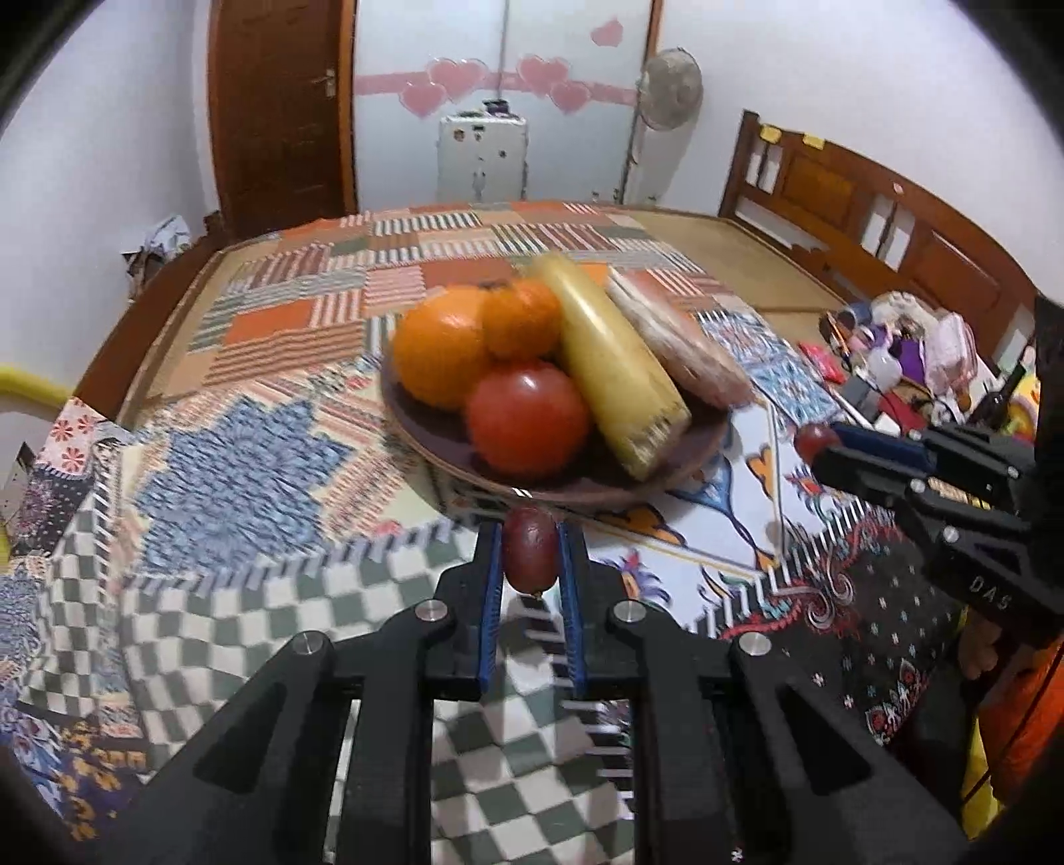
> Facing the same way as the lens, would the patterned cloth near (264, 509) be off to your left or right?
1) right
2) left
2
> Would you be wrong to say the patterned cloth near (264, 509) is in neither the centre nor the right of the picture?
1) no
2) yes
1
